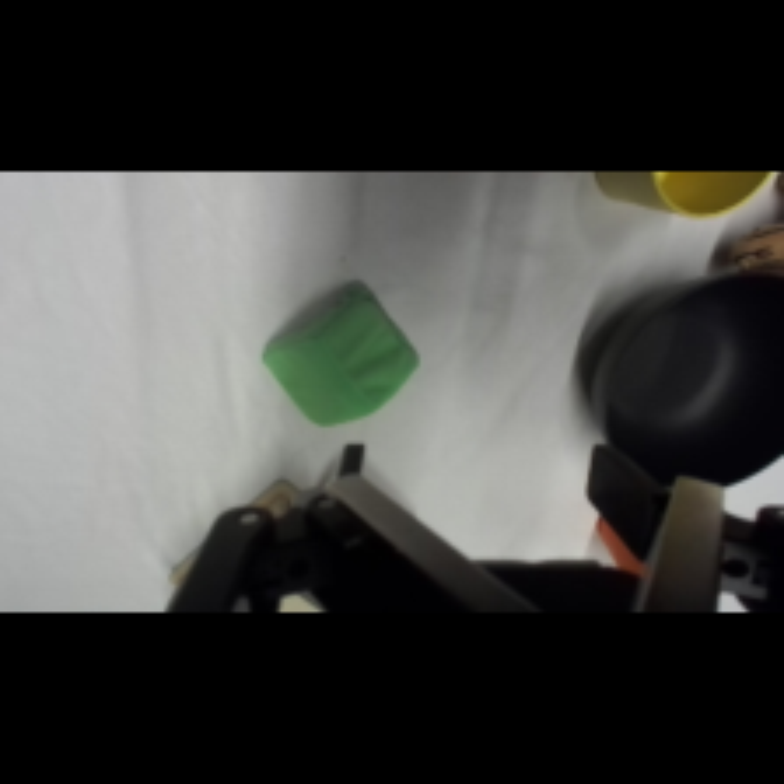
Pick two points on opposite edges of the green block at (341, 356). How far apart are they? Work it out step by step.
Real size ≈ 9.5 cm
Opposite edges: (291, 395), (389, 321)
Size in the image = √((389 − 291)² + (395 − 321)²) = 123 px
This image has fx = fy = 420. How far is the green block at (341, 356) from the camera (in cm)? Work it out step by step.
Distance from the camera = focal length × real size / size in the image = 420 × 9.5 / 123 = 32.4 cm
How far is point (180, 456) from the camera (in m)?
0.364
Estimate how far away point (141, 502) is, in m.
0.376
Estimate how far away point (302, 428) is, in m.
0.367
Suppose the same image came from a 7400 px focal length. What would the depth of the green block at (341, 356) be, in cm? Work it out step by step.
Distance from the camera = focal length × real size / size in the image = 7400 × 9.5 / 123 = 571.5 cm
